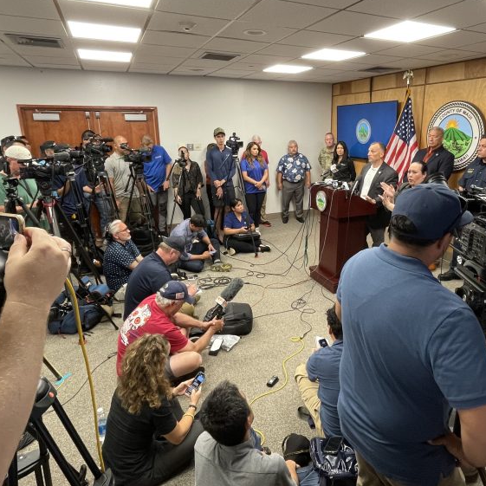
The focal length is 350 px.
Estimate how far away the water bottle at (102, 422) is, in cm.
225.4
